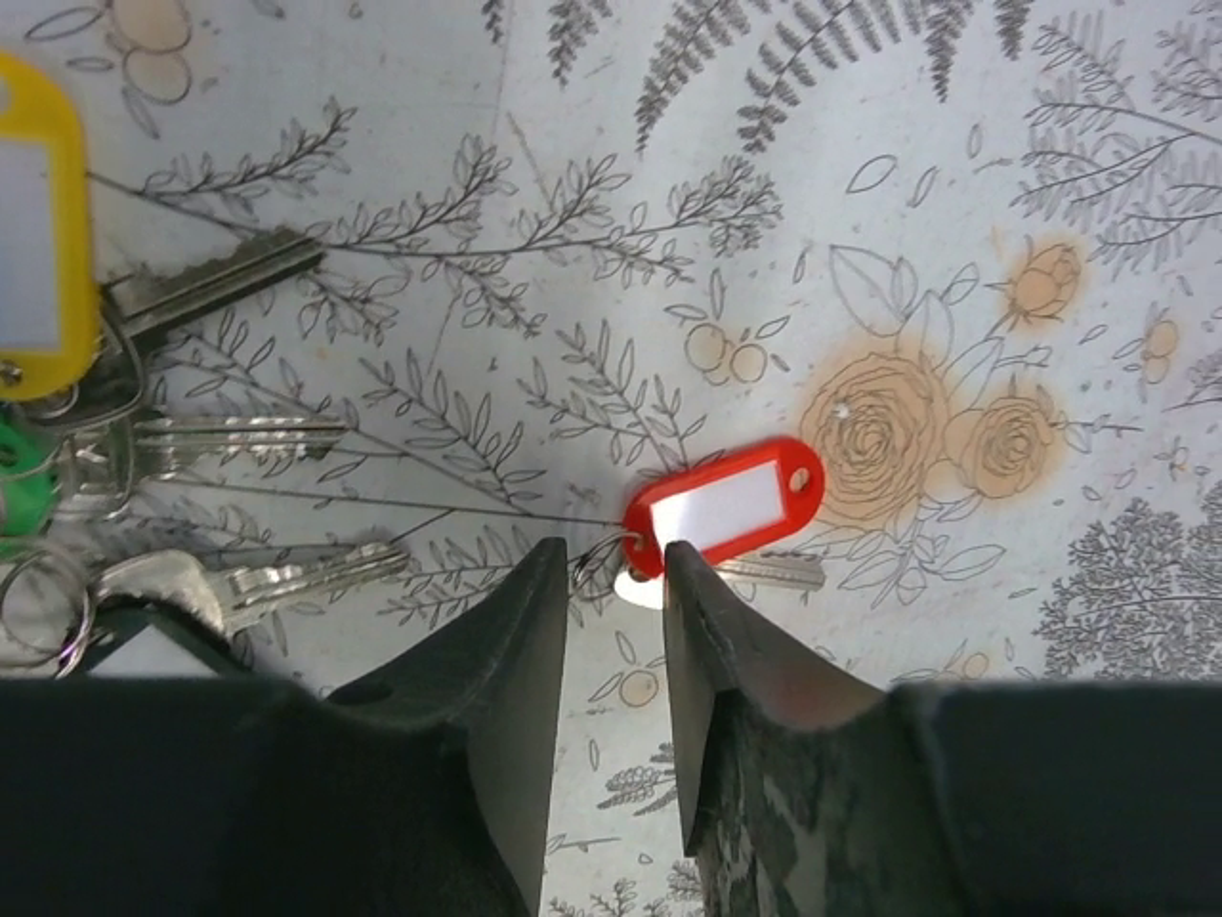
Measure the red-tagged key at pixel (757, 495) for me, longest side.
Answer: 48 mm.
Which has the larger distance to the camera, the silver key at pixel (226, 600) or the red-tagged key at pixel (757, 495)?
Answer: The red-tagged key.
